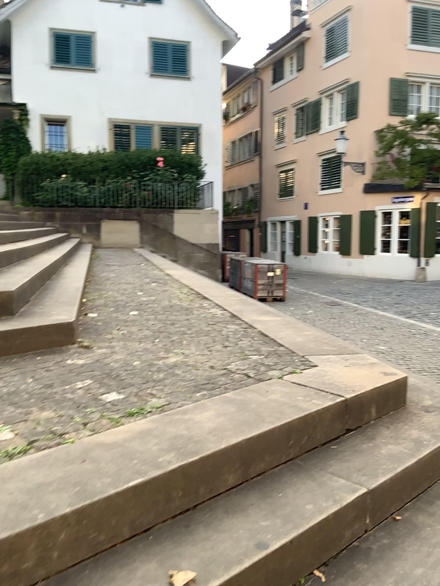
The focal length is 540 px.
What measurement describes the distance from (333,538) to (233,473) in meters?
0.35

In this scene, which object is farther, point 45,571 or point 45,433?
point 45,433

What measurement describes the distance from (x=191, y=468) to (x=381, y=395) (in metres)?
1.08

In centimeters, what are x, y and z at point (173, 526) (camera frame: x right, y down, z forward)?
(-13, 64, 148)

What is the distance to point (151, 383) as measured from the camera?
90.7 inches

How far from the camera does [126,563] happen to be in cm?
131

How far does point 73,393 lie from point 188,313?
5.87 feet

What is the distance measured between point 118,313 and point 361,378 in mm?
1977

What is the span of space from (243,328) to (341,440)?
140 cm

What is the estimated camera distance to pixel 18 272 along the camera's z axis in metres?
3.35

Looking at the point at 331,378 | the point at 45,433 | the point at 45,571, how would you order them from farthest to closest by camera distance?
the point at 331,378 → the point at 45,433 → the point at 45,571

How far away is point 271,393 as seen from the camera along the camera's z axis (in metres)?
2.13

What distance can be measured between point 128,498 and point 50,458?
26cm

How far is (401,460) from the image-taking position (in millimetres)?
1879

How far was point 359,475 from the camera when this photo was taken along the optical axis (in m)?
1.78

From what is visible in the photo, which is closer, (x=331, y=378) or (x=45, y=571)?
(x=45, y=571)

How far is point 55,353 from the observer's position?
2.72m

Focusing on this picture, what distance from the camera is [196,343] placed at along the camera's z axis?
2982 millimetres

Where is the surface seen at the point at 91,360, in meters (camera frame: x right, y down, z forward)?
(-0.63, 0.33, 2.61)

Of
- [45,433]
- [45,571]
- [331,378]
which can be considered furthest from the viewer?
[331,378]

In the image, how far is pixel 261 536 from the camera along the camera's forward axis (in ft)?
4.64

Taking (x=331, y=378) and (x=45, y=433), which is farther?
(x=331, y=378)

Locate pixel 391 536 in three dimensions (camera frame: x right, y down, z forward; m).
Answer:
(0.54, 0.76, 1.70)
